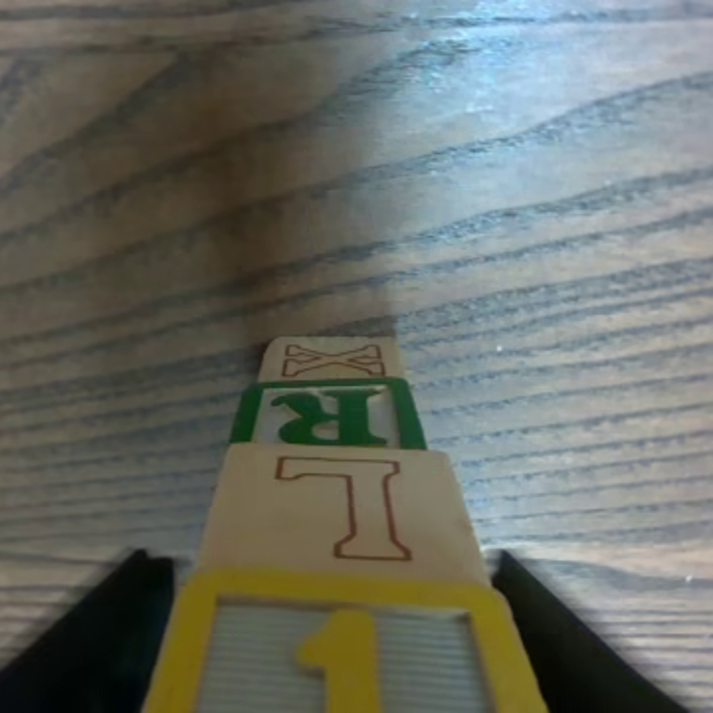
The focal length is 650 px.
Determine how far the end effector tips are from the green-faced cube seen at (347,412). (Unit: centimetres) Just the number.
2.7
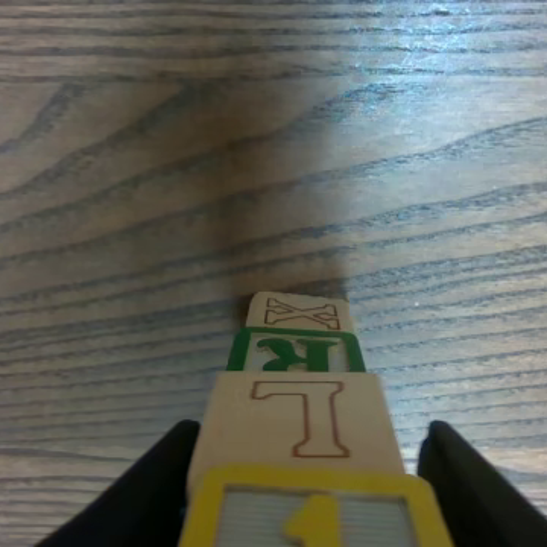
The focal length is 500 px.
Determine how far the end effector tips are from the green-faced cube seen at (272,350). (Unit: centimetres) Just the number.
2.3
